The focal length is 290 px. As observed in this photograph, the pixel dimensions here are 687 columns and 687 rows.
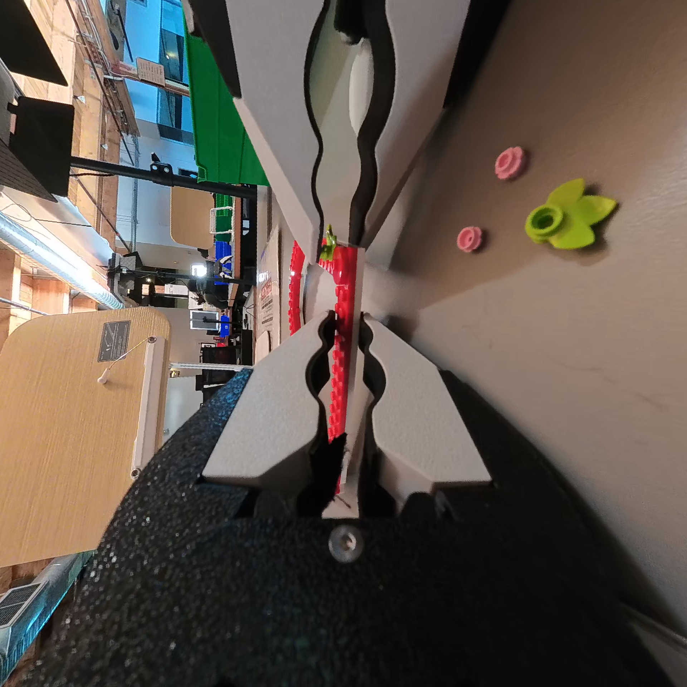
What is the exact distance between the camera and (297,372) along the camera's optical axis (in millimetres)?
94

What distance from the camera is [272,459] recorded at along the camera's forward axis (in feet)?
0.220

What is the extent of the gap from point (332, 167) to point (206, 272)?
114.52 inches

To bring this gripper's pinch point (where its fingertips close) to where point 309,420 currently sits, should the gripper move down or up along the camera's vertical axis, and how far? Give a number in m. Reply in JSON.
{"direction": "down", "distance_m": 0.036}

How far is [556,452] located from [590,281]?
4.1 centimetres

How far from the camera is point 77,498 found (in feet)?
1.210

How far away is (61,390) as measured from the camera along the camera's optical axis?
1.385 ft

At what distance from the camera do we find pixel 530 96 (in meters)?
0.078

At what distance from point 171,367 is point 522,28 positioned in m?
0.537

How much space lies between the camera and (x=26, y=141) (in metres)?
0.476

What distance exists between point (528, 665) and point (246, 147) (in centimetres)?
43.6

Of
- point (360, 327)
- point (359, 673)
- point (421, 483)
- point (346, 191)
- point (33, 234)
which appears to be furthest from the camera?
point (33, 234)

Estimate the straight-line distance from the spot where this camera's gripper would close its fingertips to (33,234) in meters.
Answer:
4.542

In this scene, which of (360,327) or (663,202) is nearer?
(663,202)

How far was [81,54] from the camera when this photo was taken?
496.3 centimetres

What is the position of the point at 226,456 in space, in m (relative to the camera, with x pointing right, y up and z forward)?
(-0.028, -0.027, 0.068)

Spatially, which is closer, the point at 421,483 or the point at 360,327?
the point at 421,483

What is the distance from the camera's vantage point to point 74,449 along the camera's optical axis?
39.2 cm

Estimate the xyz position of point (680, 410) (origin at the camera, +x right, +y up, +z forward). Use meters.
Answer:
(0.060, -0.012, 0.052)

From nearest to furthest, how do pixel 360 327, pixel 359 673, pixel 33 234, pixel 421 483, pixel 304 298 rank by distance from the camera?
pixel 359 673 < pixel 421 483 < pixel 360 327 < pixel 304 298 < pixel 33 234

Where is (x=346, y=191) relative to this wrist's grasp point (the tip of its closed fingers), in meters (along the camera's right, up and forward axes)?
(0.002, 0.084, 0.036)

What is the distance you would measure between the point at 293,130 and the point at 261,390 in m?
0.081

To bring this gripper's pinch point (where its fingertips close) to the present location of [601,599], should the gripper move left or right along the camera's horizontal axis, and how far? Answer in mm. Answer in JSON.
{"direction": "right", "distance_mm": 42}

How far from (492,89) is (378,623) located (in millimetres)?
133

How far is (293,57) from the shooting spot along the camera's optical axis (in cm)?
7.9

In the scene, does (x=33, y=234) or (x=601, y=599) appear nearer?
(x=601, y=599)

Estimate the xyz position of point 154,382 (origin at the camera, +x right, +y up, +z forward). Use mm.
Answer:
(-279, -57, 426)
